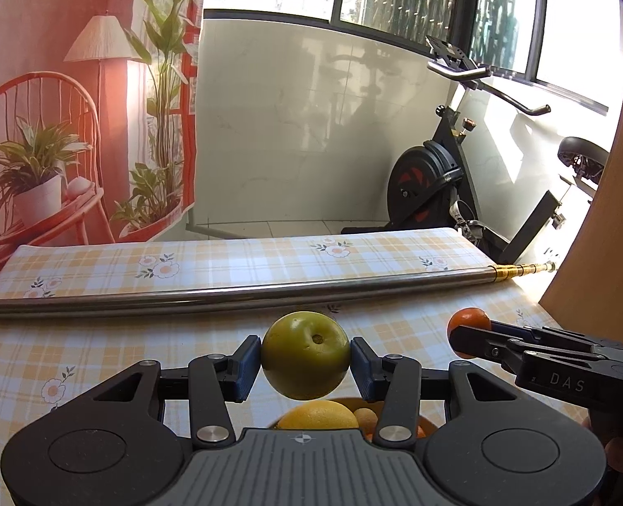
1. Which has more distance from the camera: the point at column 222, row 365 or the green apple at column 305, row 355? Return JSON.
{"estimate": "green apple at column 305, row 355"}
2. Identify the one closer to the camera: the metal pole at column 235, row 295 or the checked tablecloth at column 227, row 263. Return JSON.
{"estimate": "metal pole"}
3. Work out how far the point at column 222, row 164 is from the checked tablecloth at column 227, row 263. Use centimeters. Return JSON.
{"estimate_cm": 101.5}
